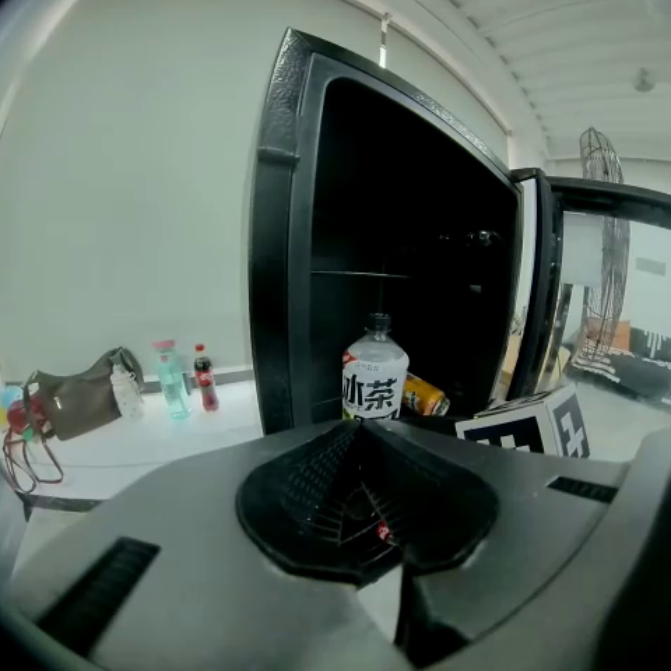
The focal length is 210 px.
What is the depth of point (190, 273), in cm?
62.8
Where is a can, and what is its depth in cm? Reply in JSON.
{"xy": [422, 399], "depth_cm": 39.3}
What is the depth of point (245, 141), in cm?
60.4
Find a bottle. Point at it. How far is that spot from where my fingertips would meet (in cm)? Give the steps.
Where the fingertips would meet: at (373, 410), depth ≈ 11.0 cm
Bottle: at (373, 376), depth ≈ 23.7 cm
Ahead = object depth − fingertip depth = 23.7 − 11.0 = 12.7 cm
Right of the fingertips ≈ 0.9 cm
Down from the fingertips ≈ 2.0 cm
Total distance = √(ahead² + right² + down²) = √(12.7² + 0.9² + 2.0²) = 12.9 cm
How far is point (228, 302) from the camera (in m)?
0.724
